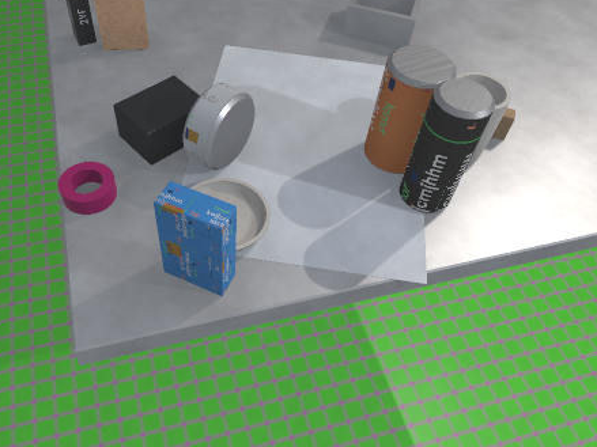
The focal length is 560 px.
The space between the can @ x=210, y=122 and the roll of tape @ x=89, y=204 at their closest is 2.9 inches.
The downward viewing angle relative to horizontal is 51 degrees.
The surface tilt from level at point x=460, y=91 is 0 degrees.
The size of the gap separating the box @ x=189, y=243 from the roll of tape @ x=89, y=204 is 3.5 inches.
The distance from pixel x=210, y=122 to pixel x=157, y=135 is 2.7 inches.
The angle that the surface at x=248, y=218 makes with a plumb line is 90 degrees.
